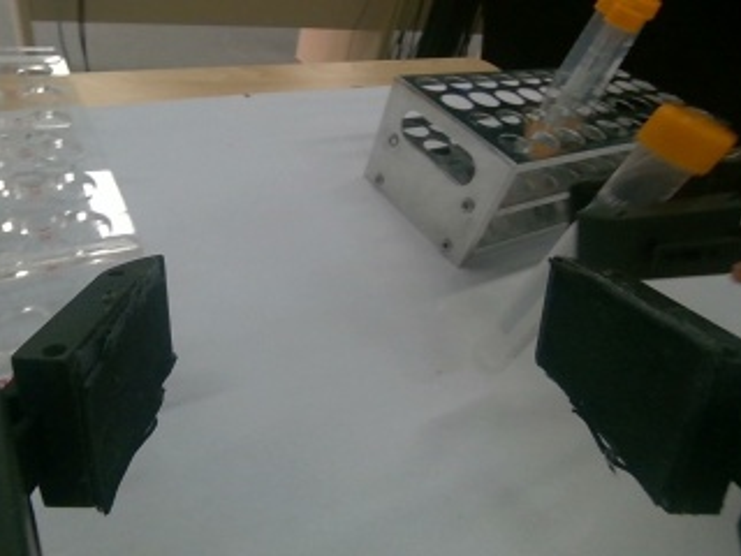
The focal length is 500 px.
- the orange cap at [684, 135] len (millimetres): 20
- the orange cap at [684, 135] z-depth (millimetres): 133
